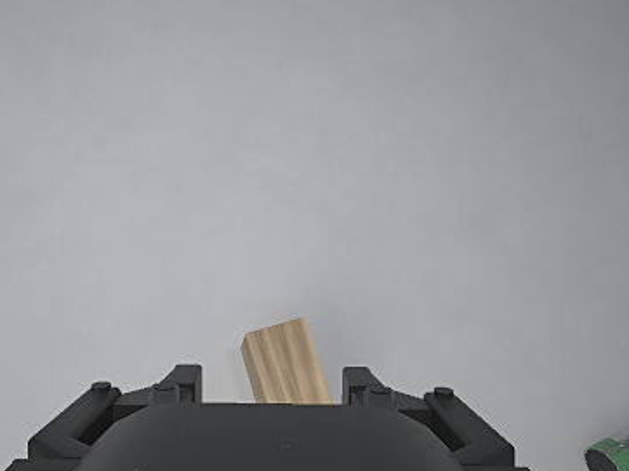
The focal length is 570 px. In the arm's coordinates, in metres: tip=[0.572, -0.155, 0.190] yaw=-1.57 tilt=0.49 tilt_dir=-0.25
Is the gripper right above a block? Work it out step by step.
Block: pixel (284, 365)
Going straight down, the gripper lands at: (222, 443)
Offset right in the picture ≈ 0.034 m
Offset up in the picture ≈ 0.044 m
Picture right, in the arm's axes = (cos(yaw), sin(yaw)) = (cos(-1.57), sin(-1.57)) = (0.001, -1.000)
Picture up, in the arm's axes = (-sin(yaw), cos(yaw)) = (1.000, 0.001)
Move = offset right · picture right + offset up · picture up = 0.034 · (0.001, -1.000) + 0.044 · (1.000, 0.001) = (0.044, -0.034) m
Goal = tip + move = (0.572, -0.155) + (0.044, -0.034) = (0.616, -0.189) m
Distance to move = √(0.044² + (-0.034)²) = 0.056 m
Lined up (within 0.02 m)? 0.056 ≥ 0.02, so no
